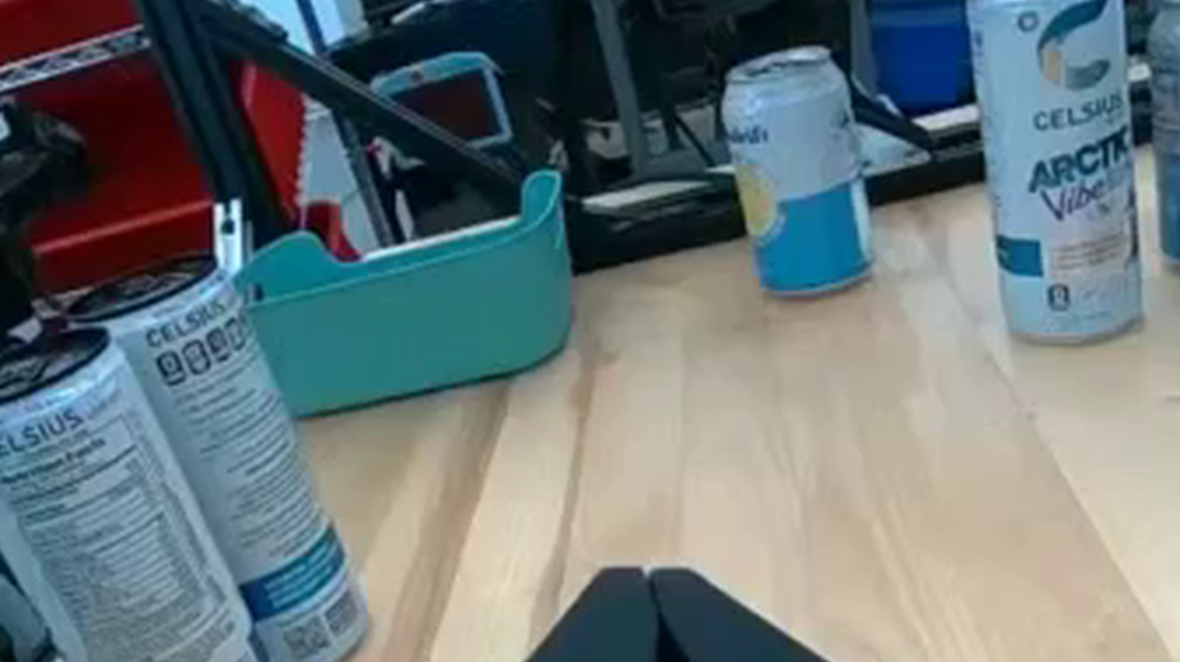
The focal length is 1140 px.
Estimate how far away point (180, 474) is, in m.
0.353
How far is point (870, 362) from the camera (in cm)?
53.2
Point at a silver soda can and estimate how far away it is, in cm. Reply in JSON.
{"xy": [1045, 1], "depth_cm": 43.1}
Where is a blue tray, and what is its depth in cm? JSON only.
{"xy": [432, 316], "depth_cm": 63.1}
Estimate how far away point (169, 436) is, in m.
0.374
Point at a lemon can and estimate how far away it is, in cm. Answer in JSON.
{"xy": [789, 110], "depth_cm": 58.0}
